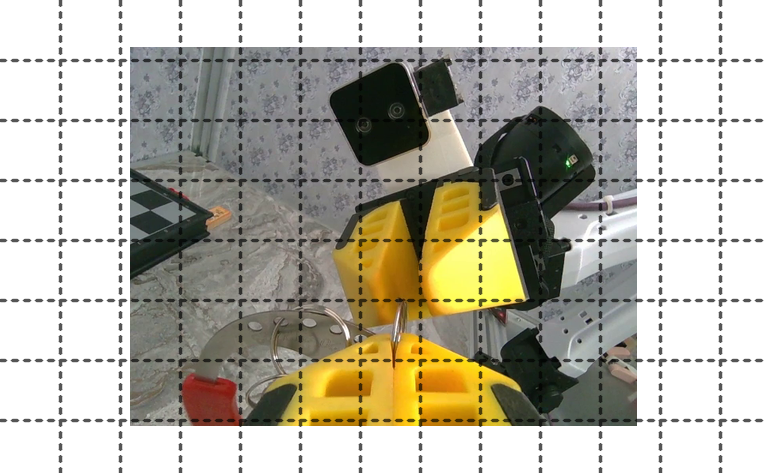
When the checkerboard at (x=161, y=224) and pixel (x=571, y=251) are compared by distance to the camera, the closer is pixel (x=571, y=251).
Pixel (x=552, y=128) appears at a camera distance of 0.205 meters.
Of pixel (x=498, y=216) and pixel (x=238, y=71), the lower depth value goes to pixel (x=498, y=216).
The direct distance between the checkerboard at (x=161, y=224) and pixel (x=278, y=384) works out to 0.476 meters.
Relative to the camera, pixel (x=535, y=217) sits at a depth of 0.151 meters.
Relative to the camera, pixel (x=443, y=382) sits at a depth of 0.071 meters.
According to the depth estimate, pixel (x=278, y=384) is 0.065 meters from the camera.
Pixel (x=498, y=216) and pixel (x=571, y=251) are 0.201 meters apart.
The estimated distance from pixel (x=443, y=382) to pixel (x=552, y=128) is 0.196 meters.
